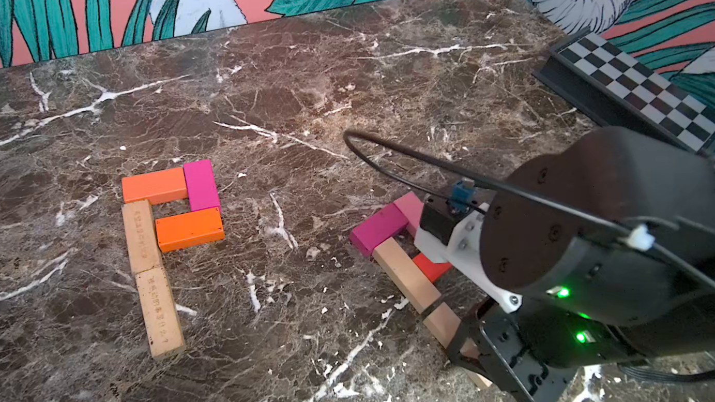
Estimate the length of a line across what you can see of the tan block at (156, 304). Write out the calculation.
True size ~ 7.6 cm
Endpoints: (148, 270), (169, 354)
Size in pixels = sqrt((169 - 148)**2 + (354 - 270)**2) = 87 px
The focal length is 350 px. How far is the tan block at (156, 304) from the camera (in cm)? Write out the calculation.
Depth = focal length * true size / size in pixels = 350 * 7.6 / 87 = 30.6 cm
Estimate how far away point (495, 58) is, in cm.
56.9
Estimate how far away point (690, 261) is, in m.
0.126
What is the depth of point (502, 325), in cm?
23.1
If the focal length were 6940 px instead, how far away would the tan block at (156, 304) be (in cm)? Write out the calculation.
Depth = focal length * true size / size in pixels = 6940 * 7.6 / 87 = 606.3 cm
